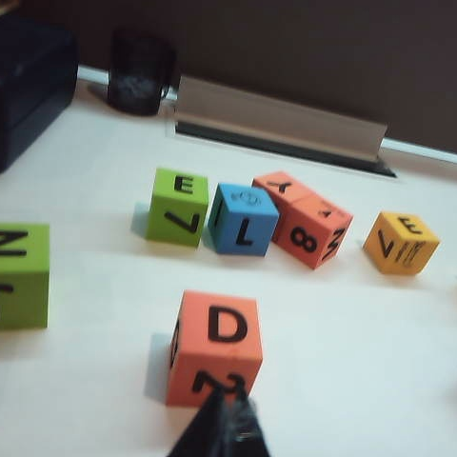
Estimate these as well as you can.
The lateral offset of the yellow block at (x=400, y=243) from the gripper fingertips is 14 cm to the right.
When the red-orange block at (x=215, y=346) and the green block at (x=180, y=206) are compared by distance to the fingertips, the closer is the red-orange block.
